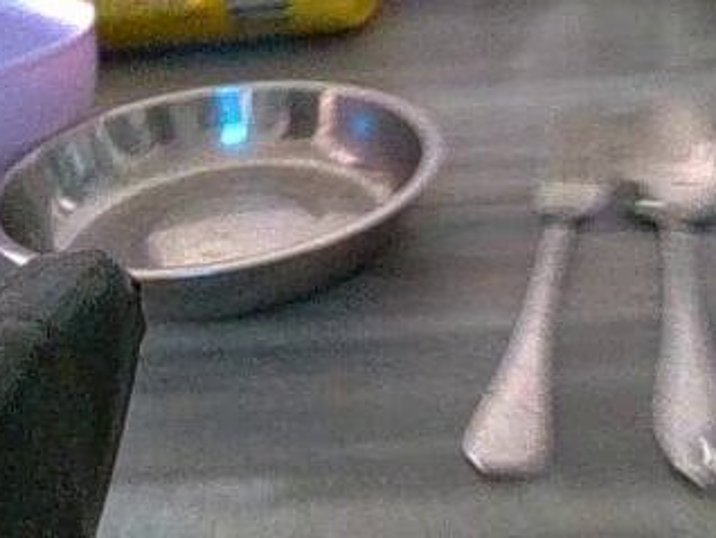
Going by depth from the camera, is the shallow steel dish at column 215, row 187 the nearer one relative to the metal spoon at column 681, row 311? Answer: no
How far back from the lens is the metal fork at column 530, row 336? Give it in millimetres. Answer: 258 millimetres
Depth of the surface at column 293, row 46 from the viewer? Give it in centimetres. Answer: 53.1 centimetres
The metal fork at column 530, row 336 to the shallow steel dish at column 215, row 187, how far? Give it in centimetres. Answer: 15.3 centimetres
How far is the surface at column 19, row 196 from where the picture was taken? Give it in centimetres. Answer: 32.9 centimetres
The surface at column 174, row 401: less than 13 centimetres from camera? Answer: no
